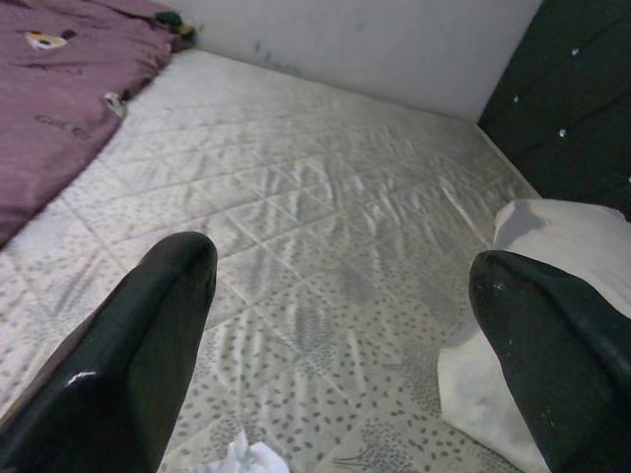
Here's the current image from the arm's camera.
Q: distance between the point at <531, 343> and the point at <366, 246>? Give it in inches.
It comes to 26.0 in.
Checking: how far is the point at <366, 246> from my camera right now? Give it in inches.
29.0 in.
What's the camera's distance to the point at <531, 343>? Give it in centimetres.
Roughly 7.8 cm from the viewpoint.
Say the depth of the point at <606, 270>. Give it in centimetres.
Roughly 56.7 cm from the viewpoint.
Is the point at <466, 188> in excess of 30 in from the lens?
yes
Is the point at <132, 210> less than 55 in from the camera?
yes
